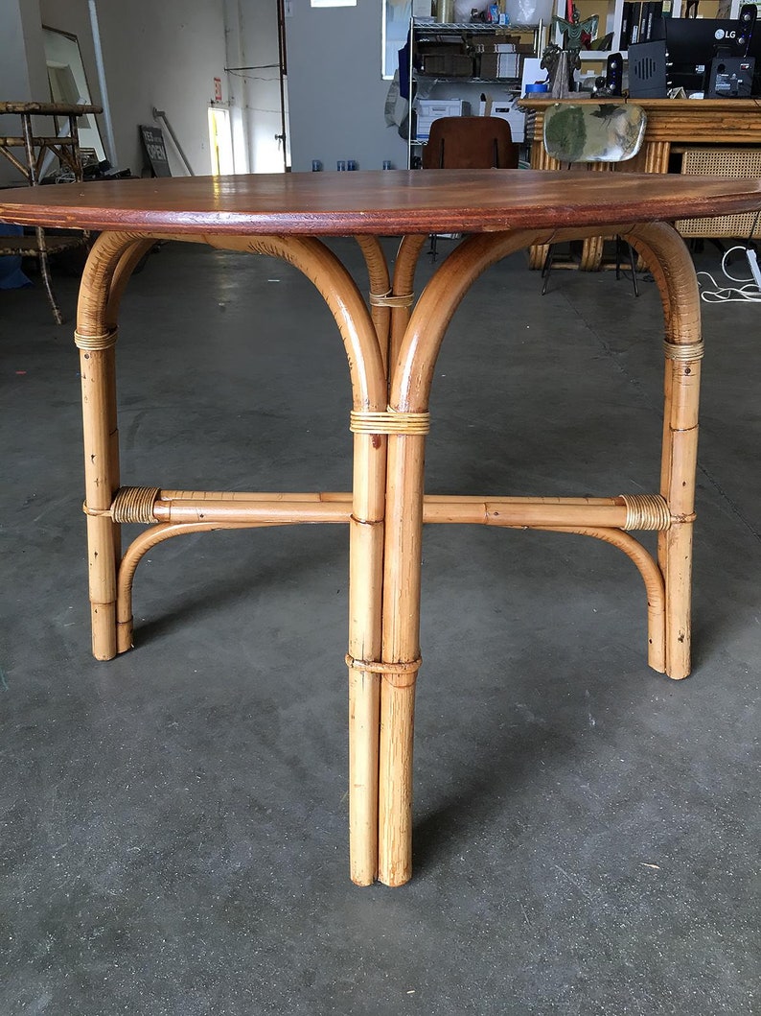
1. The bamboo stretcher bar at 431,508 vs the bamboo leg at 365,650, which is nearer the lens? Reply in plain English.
Of the bamboo stretcher bar at 431,508 and the bamboo leg at 365,650, nearest the camera position is the bamboo leg.
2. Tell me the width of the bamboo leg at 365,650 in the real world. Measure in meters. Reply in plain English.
From the image, the width of the bamboo leg at 365,650 is estimated at 0.04 meters.
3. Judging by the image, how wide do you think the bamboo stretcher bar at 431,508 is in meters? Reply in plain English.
To grasp the bamboo stretcher bar at 431,508, the gripper must open about 0.04 meters.
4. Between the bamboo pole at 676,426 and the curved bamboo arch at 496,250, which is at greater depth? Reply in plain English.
Between the bamboo pole at 676,426 and the curved bamboo arch at 496,250, the more distant from the lens is the bamboo pole.
